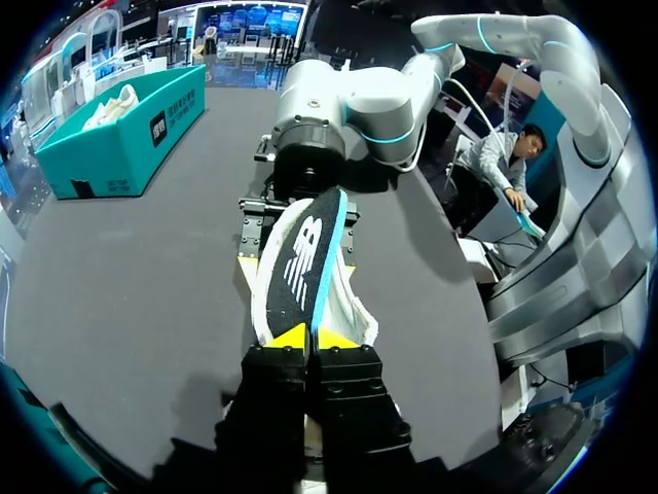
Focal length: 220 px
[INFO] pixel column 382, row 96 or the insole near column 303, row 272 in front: the insole near column 303, row 272
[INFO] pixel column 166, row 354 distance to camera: 6.6 inches
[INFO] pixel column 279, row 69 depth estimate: 123.6 inches
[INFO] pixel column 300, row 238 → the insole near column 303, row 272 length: 1.1 inches
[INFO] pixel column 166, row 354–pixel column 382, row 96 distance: 16.2 inches
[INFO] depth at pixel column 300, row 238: 5.9 inches
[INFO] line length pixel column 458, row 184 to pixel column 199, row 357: 70.7 inches
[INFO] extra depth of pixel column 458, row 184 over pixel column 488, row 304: 31.9 inches
